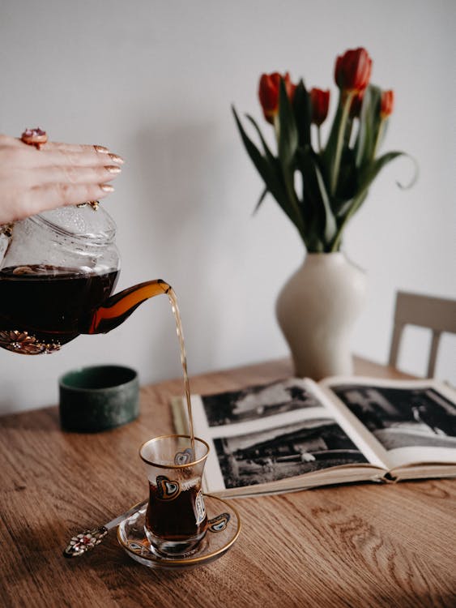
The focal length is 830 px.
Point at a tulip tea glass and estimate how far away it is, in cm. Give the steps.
Pixel: (175, 493)
Edges: (174, 435), (176, 555)
Apparent span = sqrt((176 - 174)**2 + (555 - 435)**2) = 120 px
Physical span ~ 9.6 cm
Distance = focal length * physical span / apparent span = 830 * 9.6 / 120 = 66.4 cm
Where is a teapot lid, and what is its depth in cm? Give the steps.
Pixel: (80, 223)
Edges: (29, 218), (115, 229)
Apparent span = sqrt((115 - 29)**2 + (229 - 218)**2) = 87 px
Physical span ~ 7.1 cm
Distance = focal length * physical span / apparent span = 830 * 7.1 / 87 = 67.7 cm
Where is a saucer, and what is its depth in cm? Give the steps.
Pixel: (203, 550)
Edges: (122, 547), (239, 528)
Apparent span = sqrt((239 - 122)**2 + (547 - 528)**2) = 119 px
Physical span ~ 9.6 cm
Distance = focal length * physical span / apparent span = 830 * 9.6 / 119 = 67.0 cm
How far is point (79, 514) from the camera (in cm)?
72.7
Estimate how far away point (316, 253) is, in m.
1.007
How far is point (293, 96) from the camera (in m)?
0.990
